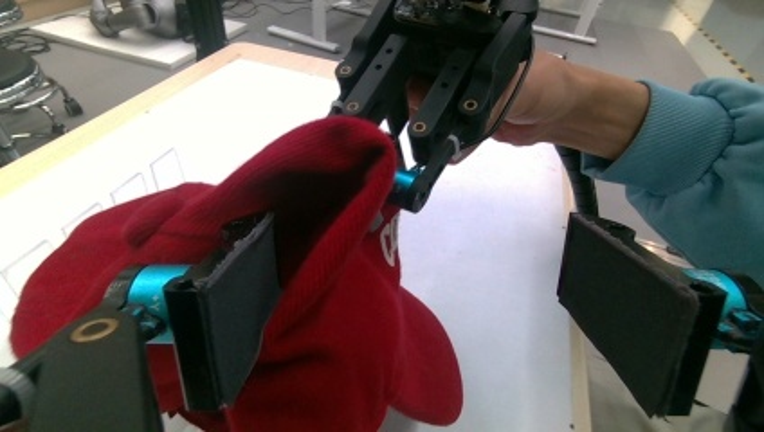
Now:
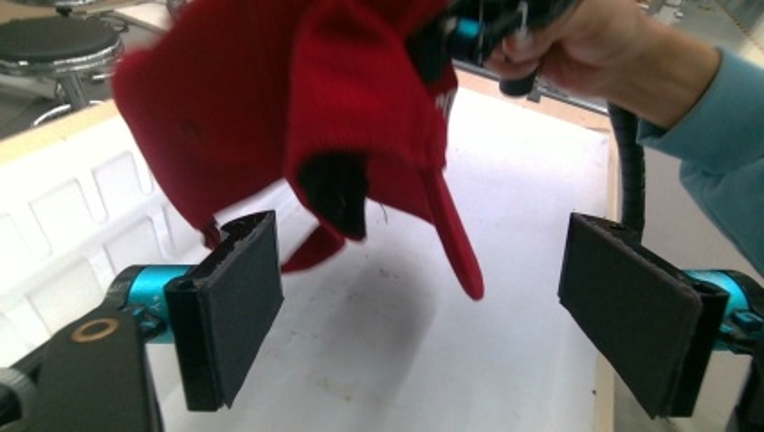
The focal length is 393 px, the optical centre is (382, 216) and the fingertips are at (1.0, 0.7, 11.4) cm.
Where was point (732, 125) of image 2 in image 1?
[668, 159]
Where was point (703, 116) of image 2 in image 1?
[640, 151]
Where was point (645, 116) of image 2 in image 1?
[587, 150]
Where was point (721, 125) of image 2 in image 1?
[658, 159]
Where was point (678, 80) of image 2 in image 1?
[612, 120]
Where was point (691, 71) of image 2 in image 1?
[623, 111]
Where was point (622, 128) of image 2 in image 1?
[566, 155]
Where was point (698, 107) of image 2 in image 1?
[635, 142]
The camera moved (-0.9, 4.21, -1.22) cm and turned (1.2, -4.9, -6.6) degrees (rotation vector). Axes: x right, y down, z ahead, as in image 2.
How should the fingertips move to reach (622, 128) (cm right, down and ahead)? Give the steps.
In image 1: (566, 155)
Lens distortion: small
With the camera's turn undone = (566, 155) rotated by (-1.2, 4.9, 6.6) degrees = (614, 185)
Shift in y = 185 − 128 = 57 px
Pixels from centre = 185 − 216 = -31 px
Depth = (focal length × move down − pixels from centre × move ahead) / shift = (393 × 4.21 − (-31) × (-1.22)) / 57 = (1654.53 − 37.82) / 57 = 1616.71 / 57 = 28.4 cm
Right of the camera ≈ 17.5 cm
Down from the camera ≈ -6.4 cm
From the fingertips = (right, down, depth) − fingertips = (17.5, -6.4, 28.4) − (1.0, 0.7, 11.4) = (16.5, -7.1, 17.0) cm
Between the fingers? no
